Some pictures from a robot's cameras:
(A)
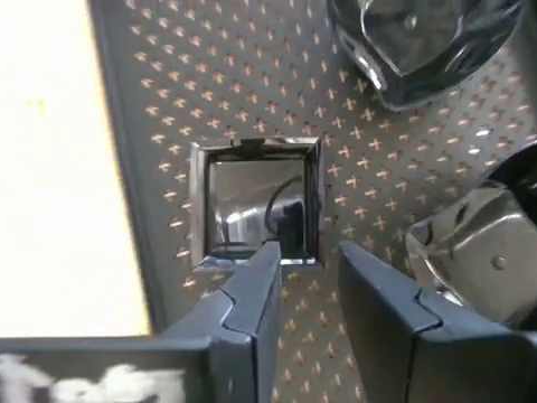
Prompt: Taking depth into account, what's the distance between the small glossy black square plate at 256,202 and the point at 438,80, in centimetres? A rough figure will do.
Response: 11 centimeters

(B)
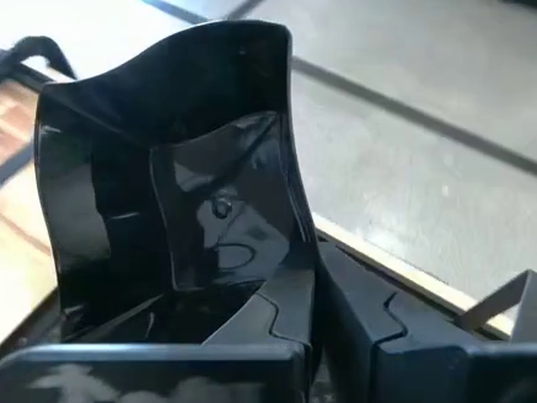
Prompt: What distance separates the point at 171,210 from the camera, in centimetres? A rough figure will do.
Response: 15 centimeters

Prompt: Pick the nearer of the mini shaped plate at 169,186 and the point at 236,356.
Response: the point at 236,356

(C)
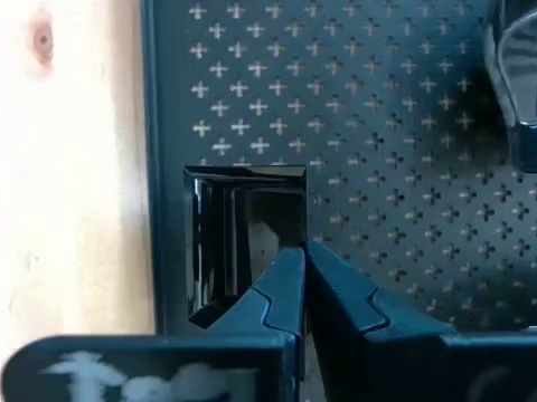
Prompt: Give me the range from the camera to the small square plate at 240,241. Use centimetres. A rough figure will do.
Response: 15 centimeters

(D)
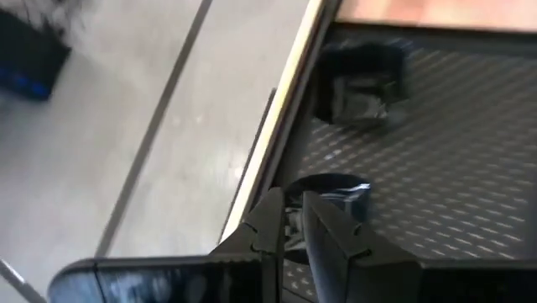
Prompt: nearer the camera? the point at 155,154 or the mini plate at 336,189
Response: the mini plate at 336,189

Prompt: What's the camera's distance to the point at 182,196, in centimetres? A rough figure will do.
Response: 134 centimeters

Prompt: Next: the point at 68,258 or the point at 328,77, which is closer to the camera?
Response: the point at 328,77

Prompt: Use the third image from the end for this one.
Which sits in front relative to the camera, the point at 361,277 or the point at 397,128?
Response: the point at 361,277

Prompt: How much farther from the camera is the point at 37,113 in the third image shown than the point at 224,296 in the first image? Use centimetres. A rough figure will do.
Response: 8 centimeters

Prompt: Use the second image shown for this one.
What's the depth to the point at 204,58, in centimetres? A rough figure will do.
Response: 12 centimeters

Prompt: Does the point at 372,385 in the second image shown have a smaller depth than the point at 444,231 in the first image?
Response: yes

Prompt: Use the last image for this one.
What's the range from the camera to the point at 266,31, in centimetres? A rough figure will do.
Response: 138 centimeters

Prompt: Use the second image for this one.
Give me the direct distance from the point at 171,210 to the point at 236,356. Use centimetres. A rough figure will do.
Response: 12 centimeters

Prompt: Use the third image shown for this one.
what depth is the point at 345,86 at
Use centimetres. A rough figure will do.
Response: 15 centimeters

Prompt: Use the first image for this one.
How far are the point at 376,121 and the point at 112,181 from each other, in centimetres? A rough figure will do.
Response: 15 centimeters

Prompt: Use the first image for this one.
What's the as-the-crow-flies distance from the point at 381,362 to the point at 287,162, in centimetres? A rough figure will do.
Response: 13 centimeters

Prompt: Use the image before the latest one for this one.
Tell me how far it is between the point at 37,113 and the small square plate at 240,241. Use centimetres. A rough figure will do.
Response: 10 centimeters

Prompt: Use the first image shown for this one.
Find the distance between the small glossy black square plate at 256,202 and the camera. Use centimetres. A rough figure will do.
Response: 19 centimeters

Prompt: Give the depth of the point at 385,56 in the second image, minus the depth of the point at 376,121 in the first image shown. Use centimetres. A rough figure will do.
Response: 164 centimeters

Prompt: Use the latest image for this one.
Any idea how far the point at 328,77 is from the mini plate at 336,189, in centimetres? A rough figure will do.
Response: 12 centimeters

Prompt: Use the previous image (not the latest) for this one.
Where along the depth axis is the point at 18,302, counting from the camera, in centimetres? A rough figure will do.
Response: 15 centimeters

